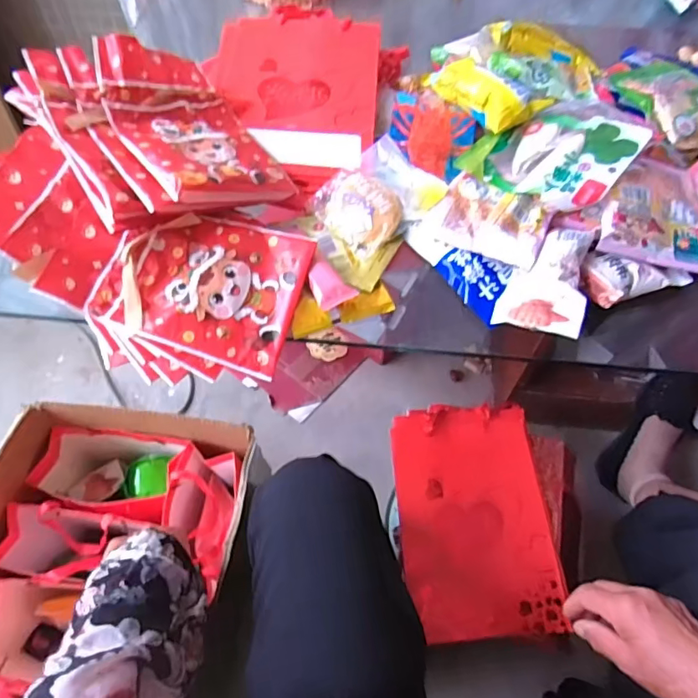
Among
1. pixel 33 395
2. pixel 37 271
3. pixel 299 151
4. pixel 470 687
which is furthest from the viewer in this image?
pixel 33 395

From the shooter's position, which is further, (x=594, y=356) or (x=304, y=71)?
(x=594, y=356)

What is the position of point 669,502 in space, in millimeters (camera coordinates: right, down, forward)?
(350, 168, 553)

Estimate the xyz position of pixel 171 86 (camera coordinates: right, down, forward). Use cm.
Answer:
(-19.6, -28.9, 55.7)

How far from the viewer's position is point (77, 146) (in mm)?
485

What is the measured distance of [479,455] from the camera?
688 mm

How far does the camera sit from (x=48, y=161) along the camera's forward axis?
488 mm

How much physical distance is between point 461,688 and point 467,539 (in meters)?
0.344

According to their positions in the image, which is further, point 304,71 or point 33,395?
point 33,395

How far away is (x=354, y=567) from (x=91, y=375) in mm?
793

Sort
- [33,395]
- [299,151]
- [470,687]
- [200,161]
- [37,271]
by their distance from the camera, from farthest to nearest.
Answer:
[33,395]
[470,687]
[299,151]
[200,161]
[37,271]

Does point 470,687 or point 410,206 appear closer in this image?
point 410,206

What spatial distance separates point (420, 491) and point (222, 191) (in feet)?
1.443

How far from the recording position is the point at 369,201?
0.536 m

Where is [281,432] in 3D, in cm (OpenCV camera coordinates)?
(-12.7, 15.7, 95.7)

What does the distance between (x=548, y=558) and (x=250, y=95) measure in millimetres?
673

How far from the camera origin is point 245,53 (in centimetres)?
64.7

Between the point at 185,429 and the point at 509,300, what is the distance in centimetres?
40.7

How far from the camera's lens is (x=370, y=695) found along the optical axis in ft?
1.153

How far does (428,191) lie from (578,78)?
292mm

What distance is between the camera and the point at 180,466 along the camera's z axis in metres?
0.643

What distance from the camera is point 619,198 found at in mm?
498

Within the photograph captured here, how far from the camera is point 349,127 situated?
1.939 ft
